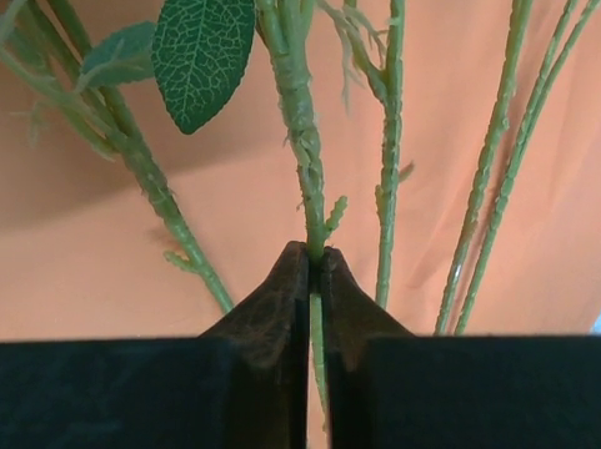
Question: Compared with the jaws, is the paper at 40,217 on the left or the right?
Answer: left

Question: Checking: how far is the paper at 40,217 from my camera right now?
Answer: 13.1 cm

